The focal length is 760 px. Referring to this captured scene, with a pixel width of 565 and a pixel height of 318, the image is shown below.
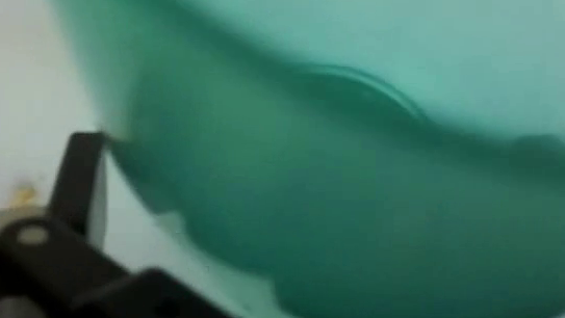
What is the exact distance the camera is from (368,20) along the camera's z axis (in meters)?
0.194

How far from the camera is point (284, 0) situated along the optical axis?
0.636 ft

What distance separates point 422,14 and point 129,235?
0.297 feet

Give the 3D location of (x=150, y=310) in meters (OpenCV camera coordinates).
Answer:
(-0.016, 0.018, 0.091)

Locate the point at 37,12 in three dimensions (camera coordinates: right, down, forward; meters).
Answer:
(-0.063, -0.038, 0.189)

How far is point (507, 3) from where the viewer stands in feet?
0.645

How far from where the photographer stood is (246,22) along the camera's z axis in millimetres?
191

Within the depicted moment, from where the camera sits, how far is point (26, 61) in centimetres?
18.4

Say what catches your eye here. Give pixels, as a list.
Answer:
- cup (388, 240)

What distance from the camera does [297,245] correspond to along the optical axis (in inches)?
6.01

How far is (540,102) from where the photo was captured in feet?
0.622

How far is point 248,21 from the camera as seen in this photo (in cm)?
19.1

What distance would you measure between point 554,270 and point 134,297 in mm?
88

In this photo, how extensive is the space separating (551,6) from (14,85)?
13.4cm
